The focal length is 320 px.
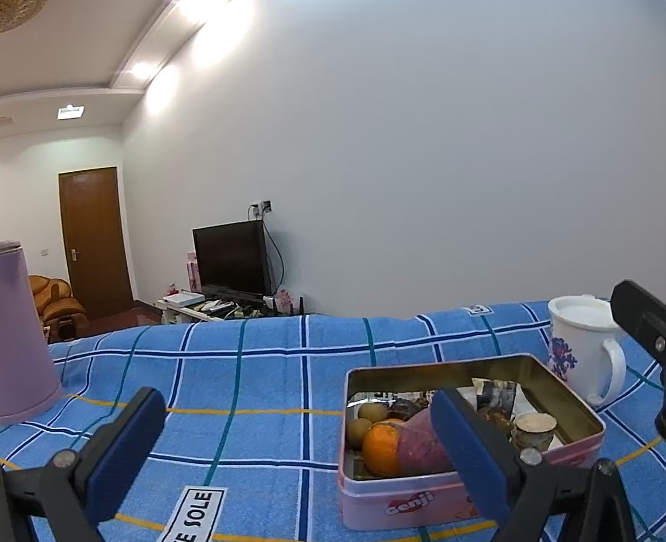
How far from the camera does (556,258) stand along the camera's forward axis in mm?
980

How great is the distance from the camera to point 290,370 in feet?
1.137

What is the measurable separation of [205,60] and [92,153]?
2.614 m

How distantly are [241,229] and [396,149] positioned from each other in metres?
1.028

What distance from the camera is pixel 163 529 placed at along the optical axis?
14.0 centimetres

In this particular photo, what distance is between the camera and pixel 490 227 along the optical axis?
3.727 ft

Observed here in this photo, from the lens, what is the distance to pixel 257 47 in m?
1.696

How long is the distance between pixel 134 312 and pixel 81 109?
2.865 m

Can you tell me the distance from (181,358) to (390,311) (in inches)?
48.11

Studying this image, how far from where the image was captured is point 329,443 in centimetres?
25.1

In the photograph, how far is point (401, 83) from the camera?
4.020 feet

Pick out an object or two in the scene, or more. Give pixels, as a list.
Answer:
- purple kettle (7, 338)

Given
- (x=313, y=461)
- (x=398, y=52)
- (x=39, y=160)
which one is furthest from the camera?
(x=39, y=160)

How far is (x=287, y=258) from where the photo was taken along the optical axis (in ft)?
6.066

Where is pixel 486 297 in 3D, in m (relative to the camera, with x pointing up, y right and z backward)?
(-0.096, 0.626, -1.185)

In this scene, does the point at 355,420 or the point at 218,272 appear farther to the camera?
the point at 218,272

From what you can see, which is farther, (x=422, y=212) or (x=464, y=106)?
(x=422, y=212)

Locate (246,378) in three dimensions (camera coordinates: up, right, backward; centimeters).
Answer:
(-12.2, -9.7, -34.0)
